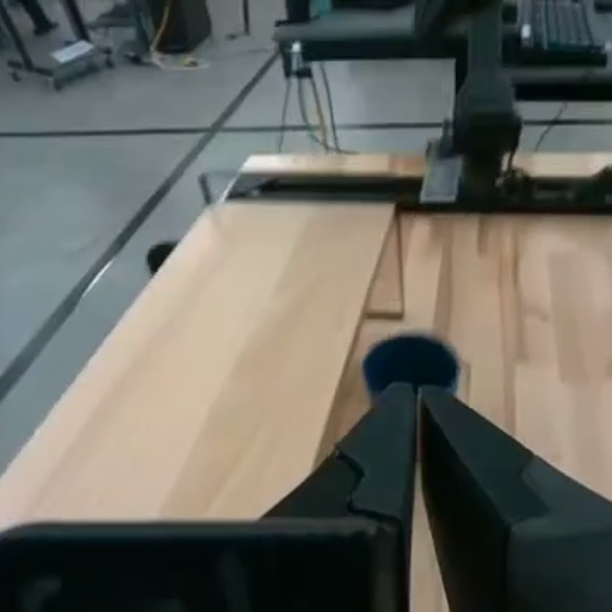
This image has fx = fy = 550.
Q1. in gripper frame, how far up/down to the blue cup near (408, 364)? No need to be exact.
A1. Down: 5in.

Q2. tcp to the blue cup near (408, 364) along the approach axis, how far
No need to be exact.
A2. 12in.

